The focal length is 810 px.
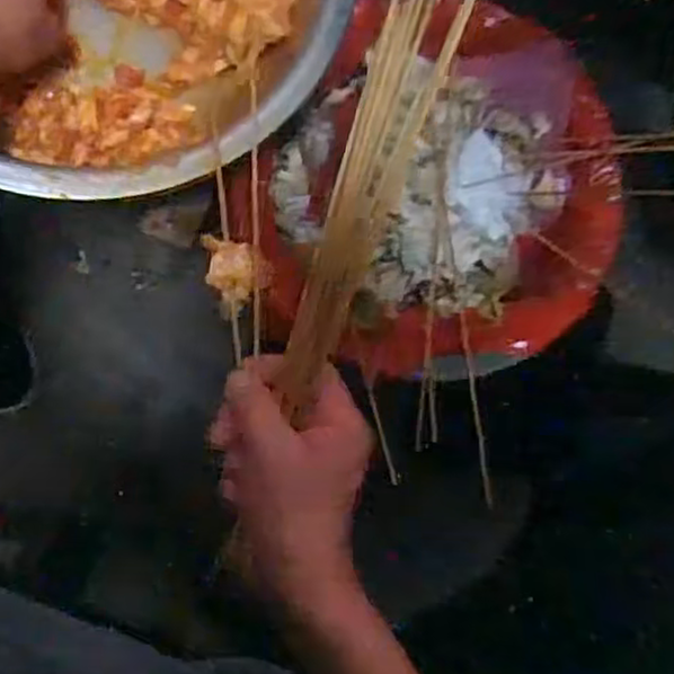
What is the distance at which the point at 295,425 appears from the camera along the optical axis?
407mm

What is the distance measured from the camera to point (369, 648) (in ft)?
1.230

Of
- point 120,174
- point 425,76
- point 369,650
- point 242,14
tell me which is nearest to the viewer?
point 369,650

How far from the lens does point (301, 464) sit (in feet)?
1.316

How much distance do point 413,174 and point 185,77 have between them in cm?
17.5

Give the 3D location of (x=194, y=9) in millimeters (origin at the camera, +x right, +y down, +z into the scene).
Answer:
(-92, -213, 516)

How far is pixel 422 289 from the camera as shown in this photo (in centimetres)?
60.5

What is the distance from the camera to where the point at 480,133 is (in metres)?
0.603

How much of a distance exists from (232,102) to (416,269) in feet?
0.591

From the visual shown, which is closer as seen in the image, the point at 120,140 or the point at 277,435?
the point at 277,435

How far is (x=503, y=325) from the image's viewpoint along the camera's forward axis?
1.888ft

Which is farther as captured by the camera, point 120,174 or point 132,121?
point 132,121

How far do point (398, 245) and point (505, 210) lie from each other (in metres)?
0.081

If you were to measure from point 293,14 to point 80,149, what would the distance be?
0.524ft

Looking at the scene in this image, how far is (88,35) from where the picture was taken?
0.534 m

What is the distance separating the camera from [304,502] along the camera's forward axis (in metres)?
0.395

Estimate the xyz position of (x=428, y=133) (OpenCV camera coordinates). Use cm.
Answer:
(6.6, -14.7, 59.5)

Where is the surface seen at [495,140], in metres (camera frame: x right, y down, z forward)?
(0.114, -0.144, 0.606)

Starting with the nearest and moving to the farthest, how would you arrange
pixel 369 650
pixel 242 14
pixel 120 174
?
pixel 369 650 < pixel 120 174 < pixel 242 14

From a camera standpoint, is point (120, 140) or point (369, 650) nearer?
point (369, 650)

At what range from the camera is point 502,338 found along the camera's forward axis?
57.6 cm

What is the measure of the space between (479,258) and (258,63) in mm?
216

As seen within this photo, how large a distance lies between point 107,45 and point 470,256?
0.300 meters
